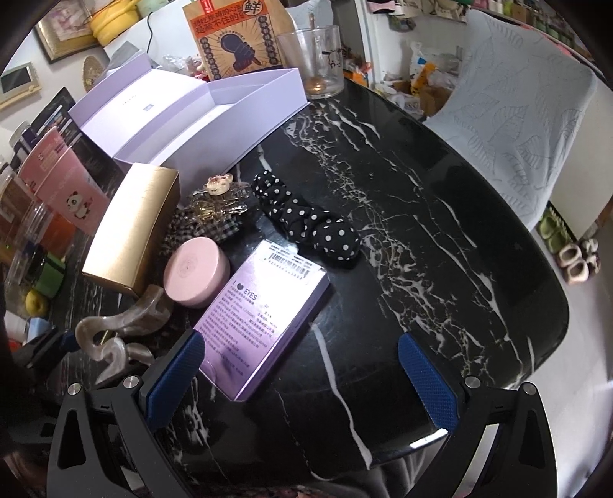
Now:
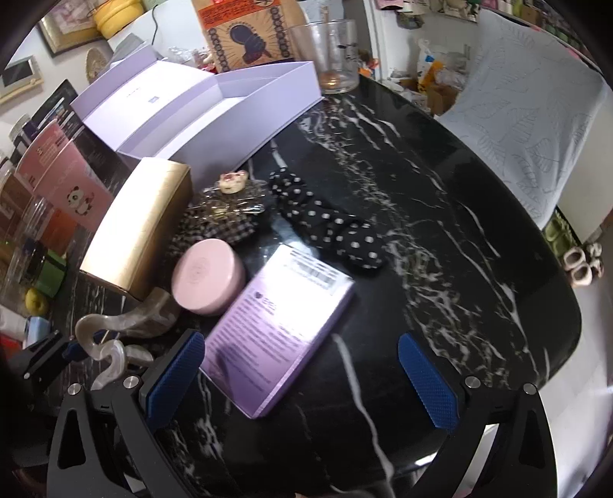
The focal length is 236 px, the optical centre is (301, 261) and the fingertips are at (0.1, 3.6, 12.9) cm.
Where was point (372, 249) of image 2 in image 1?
[345, 242]
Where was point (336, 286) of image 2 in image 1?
[310, 276]
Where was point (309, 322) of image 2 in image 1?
[285, 310]
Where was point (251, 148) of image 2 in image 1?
[240, 152]
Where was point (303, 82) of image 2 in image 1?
[289, 88]
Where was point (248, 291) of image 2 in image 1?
[231, 283]
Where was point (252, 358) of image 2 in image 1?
[233, 344]
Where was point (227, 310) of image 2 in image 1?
[212, 301]
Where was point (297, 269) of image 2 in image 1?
[275, 261]
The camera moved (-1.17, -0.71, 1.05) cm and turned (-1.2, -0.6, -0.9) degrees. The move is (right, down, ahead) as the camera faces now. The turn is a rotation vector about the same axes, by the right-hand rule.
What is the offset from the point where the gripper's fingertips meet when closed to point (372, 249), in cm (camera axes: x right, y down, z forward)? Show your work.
Match in image 1: (345, 242)
Lens distortion: small
With the camera's turn undone = (345, 242) rotated by (1.2, 0.6, 0.9) degrees = (348, 238)
Disparity in x = 348 - 372 = -24 px
Pixels from centre = 348 - 301 = 47 px
Depth = (focal length * move right - pixels from centre * move ahead) / disparity = (236 * (-1.17) - 47 * 1.05) / (-24) = (-276.12 - 49.35) / (-24) = -325.47 / (-24) = 13.6 cm
Right of the camera = (x - centre x) * depth / focal length = (372 - 301) * 13.6 / 236 = 4.1 cm
Down from the camera = (y - centre y) * depth / focal length = (249 - 261) * 13.6 / 236 = -0.7 cm
Offset = (right, down, depth) - fingertips = (4.1, -0.7, 13.6) - (0.1, 3.6, 12.9) = (4.0, -4.3, 0.7) cm
Would the fingertips close on that exact spot? no
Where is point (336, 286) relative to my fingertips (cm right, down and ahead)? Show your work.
Match in image 1: (310, 276)
Lens distortion: small
With the camera's turn undone = (310, 276) rotated by (1.2, 0.6, 0.9) degrees = (312, 271)
Disparity in x = 312 - 336 = -24 px
Pixels from centre = 312 - 301 = 11 px
Depth = (focal length * move right - pixels from centre * move ahead) / disparity = (236 * (-1.17) - 11 * 1.05) / (-24) = (-276.12 - 11.55) / (-24) = -287.67 / (-24) = 12.0 cm
Right of the camera = (x - centre x) * depth / focal length = (336 - 301) * 12.0 / 236 = 1.8 cm
Down from the camera = (y - centre y) * depth / focal length = (286 - 261) * 12.0 / 236 = 1.3 cm
Offset = (right, down, depth) - fingertips = (1.8, 1.3, 12.0) - (0.1, 3.6, 12.9) = (1.7, -2.3, -0.9) cm
Would the fingertips close on that exact spot? no
